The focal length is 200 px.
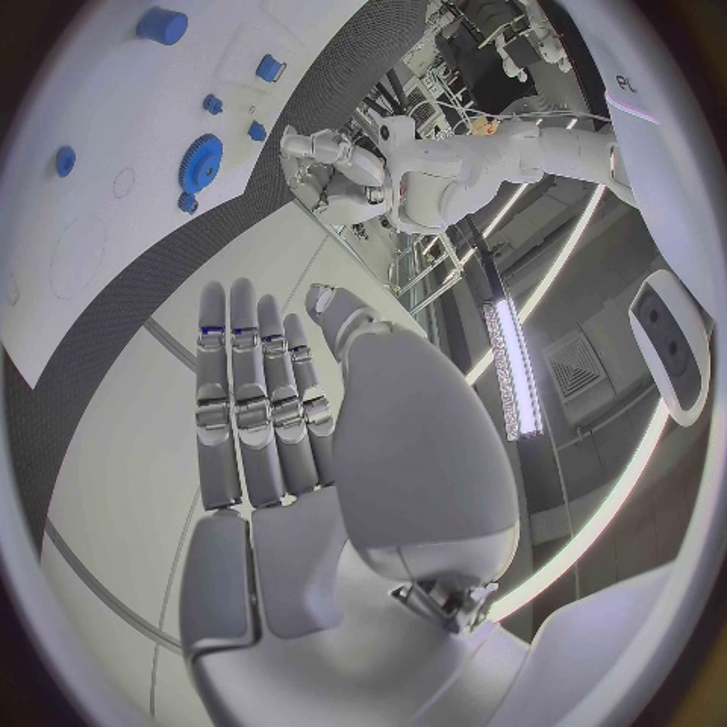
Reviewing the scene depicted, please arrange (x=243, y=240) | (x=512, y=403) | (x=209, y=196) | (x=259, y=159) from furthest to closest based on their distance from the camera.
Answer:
1. (x=243, y=240)
2. (x=512, y=403)
3. (x=259, y=159)
4. (x=209, y=196)

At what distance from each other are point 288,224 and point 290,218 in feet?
0.101

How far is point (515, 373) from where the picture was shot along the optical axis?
53.1 cm

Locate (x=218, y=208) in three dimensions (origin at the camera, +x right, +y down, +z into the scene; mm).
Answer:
(-230, -208, 259)

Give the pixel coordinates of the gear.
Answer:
(200, 162)

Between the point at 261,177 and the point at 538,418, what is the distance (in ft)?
2.728

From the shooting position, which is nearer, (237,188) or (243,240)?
(237,188)

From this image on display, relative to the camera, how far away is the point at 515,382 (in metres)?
0.524

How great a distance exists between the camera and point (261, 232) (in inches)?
40.17

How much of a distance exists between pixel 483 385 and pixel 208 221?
294.3 cm

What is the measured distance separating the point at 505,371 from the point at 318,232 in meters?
1.200

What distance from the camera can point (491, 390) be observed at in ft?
7.629

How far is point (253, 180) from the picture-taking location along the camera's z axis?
0.985ft

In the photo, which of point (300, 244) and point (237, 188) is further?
point (300, 244)

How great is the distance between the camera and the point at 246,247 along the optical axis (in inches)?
39.64

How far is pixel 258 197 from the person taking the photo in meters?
0.374

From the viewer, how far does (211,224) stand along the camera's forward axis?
10.75 inches

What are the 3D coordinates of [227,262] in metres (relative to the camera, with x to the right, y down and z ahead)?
(-0.729, -0.459, 0.976)
